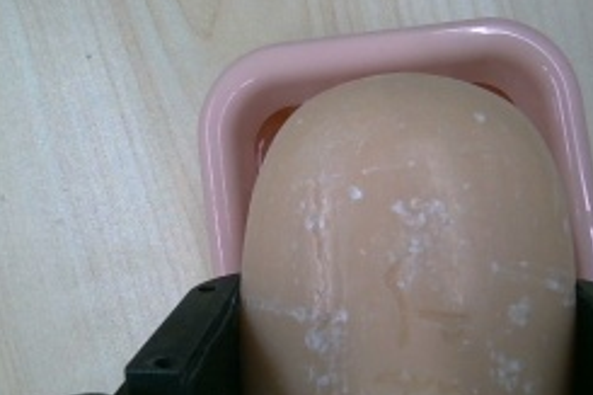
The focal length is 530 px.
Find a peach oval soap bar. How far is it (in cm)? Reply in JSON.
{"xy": [410, 272], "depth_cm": 7.2}
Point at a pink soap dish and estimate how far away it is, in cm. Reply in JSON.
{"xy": [487, 52], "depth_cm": 11.6}
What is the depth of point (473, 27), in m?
0.116
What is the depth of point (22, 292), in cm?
14.4
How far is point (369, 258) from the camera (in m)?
0.073
